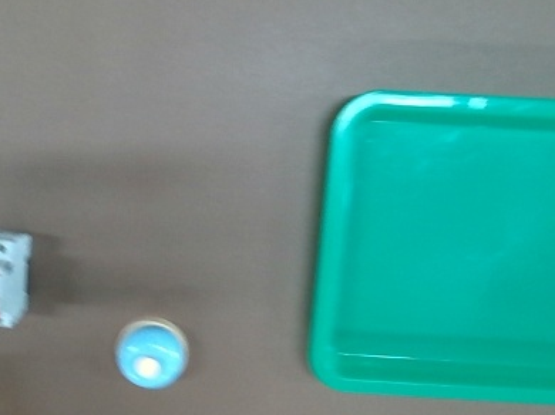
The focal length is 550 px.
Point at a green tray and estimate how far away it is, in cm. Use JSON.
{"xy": [487, 269], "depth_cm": 49.4}
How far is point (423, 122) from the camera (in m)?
0.464
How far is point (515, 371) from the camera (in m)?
0.507
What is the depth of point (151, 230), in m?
0.497
